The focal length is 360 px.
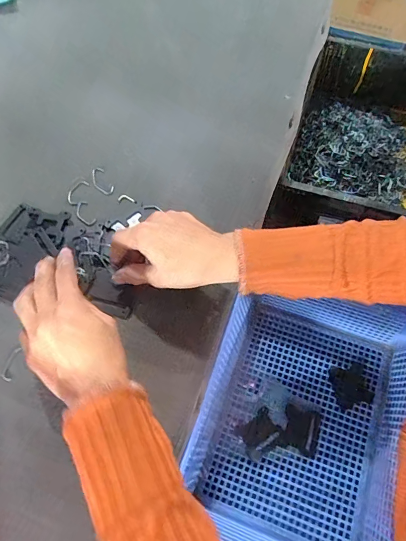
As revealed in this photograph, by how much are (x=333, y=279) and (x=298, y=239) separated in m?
0.045

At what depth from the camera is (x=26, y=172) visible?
452mm

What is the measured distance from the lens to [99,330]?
1.005 ft

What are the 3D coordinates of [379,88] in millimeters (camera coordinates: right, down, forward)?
(341, -353, 680)

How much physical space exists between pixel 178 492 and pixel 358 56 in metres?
0.753

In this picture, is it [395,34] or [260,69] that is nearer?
[260,69]

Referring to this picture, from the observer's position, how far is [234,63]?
0.510 metres

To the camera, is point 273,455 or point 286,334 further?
point 286,334

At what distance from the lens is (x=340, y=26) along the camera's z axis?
1.513 meters

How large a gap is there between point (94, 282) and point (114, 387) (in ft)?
0.464

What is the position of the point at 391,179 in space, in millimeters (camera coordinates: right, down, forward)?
(328, -159, 619)

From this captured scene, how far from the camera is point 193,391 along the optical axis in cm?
35.4

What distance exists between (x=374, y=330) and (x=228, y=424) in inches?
8.73

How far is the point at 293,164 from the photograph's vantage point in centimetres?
65.6

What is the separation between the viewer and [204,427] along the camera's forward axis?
17.59 inches

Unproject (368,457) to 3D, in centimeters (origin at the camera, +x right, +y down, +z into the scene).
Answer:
(19.6, 22.1, 43.6)

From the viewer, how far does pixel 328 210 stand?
0.526 m

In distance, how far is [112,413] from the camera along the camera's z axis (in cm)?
26.9

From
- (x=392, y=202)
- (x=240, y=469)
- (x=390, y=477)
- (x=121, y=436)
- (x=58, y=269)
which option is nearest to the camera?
(x=121, y=436)

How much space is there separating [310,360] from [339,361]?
3.8 cm

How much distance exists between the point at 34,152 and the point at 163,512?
0.420 metres

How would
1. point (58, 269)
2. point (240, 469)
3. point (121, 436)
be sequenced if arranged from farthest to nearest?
point (240, 469)
point (58, 269)
point (121, 436)

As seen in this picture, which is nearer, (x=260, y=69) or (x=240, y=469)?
(x=240, y=469)
